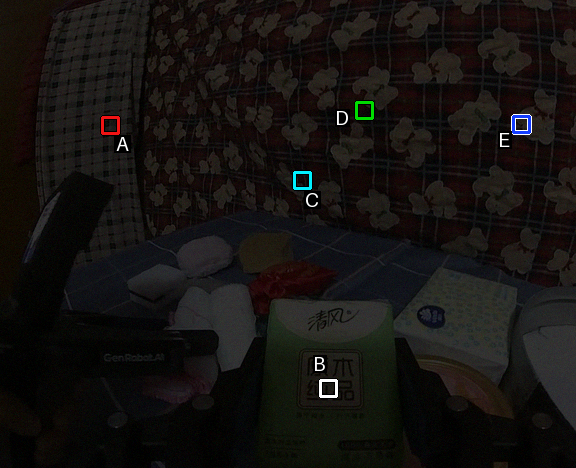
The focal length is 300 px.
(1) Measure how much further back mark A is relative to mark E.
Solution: ~52.4cm
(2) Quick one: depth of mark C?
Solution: ~57.1cm
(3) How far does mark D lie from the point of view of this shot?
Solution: ~43.5cm
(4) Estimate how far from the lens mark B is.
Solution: ~8.7cm
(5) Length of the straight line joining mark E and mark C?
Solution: ~39.7cm
